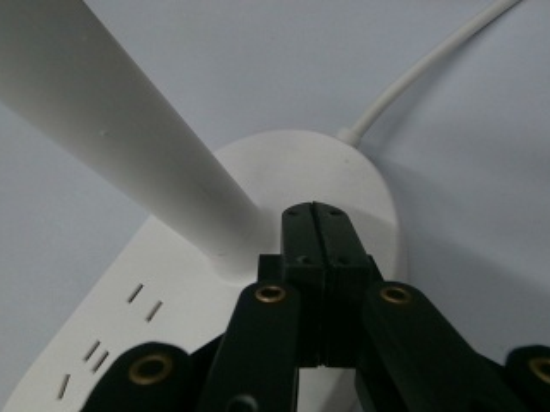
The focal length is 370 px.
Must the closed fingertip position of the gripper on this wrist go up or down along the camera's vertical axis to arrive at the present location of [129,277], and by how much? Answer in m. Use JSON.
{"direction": "down", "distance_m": 0.018}

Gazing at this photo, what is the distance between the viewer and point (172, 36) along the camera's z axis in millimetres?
279

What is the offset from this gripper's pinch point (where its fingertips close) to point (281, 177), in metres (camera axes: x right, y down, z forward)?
(-0.006, -0.019, 0.022)

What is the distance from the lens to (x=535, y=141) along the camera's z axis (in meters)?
0.137

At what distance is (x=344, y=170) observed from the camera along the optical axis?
0.419 feet

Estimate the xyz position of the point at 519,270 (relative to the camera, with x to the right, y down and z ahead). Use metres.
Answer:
(0.078, 0.021, 0.119)

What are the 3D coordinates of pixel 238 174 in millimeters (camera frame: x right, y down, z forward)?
(-14, -12, 143)

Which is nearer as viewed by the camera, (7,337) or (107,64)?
(107,64)

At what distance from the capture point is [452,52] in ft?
0.559

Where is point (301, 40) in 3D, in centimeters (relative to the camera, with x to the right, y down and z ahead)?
(1.5, -9.6, 21.7)

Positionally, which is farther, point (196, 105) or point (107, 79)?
point (196, 105)

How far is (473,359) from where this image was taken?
0.052 m

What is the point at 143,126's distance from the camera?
74 millimetres

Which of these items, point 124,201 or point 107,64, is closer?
point 107,64

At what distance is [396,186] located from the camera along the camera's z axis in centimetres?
15.1

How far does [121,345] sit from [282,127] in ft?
0.398

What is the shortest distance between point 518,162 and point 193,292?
0.125 m

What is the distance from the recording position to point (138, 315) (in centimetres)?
13.0

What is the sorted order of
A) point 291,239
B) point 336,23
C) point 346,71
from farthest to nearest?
point 336,23
point 346,71
point 291,239

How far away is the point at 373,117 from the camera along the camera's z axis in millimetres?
161

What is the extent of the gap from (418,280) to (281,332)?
8.7 centimetres

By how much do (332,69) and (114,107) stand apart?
0.150 meters

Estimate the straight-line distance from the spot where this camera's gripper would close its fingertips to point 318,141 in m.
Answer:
0.042

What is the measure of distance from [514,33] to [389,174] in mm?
84

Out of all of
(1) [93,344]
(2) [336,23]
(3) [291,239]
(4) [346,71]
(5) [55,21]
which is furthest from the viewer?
(2) [336,23]

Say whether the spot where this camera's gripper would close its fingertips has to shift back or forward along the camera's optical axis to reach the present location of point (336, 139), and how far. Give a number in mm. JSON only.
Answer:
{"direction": "forward", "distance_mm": 23}
